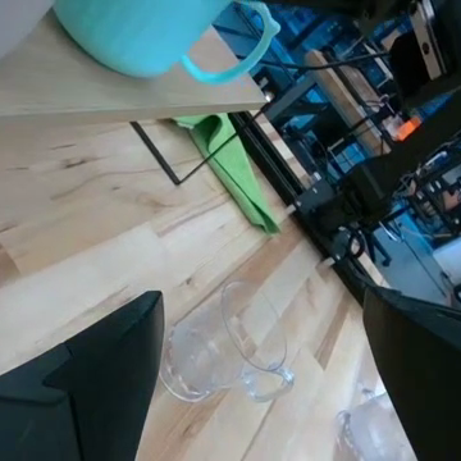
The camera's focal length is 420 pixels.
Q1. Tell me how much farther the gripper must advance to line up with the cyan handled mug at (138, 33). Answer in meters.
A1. 0.139 m.

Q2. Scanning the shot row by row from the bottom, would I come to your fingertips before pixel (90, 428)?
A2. No.

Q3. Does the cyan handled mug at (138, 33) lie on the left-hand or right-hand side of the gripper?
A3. Left.

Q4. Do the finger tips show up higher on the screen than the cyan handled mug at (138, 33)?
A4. No.

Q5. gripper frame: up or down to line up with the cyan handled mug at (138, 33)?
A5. Up.

